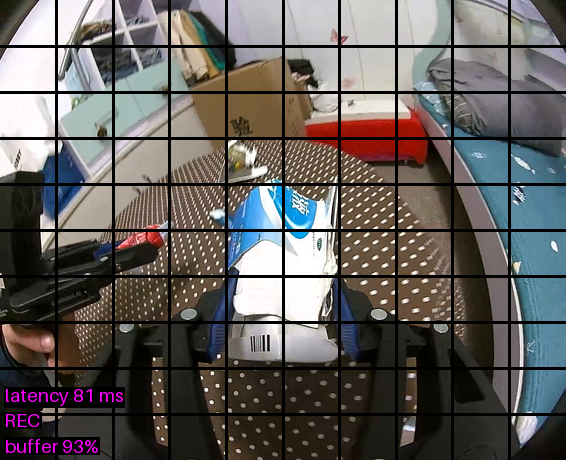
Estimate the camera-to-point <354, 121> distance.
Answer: approximately 47.0 inches
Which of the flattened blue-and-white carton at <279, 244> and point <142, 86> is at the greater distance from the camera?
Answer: point <142, 86>
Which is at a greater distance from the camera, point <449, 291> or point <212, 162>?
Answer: point <212, 162>
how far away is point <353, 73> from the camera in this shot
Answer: approximately 48.5 inches
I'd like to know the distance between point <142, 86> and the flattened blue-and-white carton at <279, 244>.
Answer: approximately 44.4 inches
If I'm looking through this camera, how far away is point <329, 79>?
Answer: approximately 51.6 inches
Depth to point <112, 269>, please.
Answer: approximately 4.8 inches
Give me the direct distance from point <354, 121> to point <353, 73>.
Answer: approximately 17.3 inches
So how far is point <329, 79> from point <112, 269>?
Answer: approximately 64.5 inches
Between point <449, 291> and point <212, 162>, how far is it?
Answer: approximately 16.7 inches
